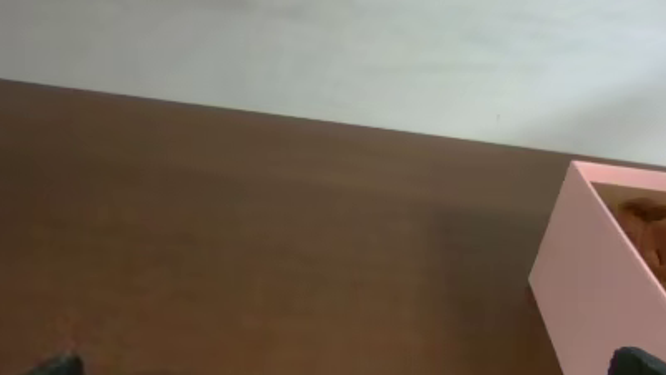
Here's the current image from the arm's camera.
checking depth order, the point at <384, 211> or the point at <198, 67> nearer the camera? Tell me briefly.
Pretty sure it's the point at <384, 211>.
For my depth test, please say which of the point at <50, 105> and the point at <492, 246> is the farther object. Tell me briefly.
My answer is the point at <50, 105>.
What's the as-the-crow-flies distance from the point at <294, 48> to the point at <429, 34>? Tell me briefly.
Around 14.8 centimetres, point to point.
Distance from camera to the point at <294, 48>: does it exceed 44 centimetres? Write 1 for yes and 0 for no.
1
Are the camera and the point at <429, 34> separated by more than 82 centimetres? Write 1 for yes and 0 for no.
0
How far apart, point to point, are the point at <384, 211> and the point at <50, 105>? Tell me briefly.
roughly 39.5 centimetres
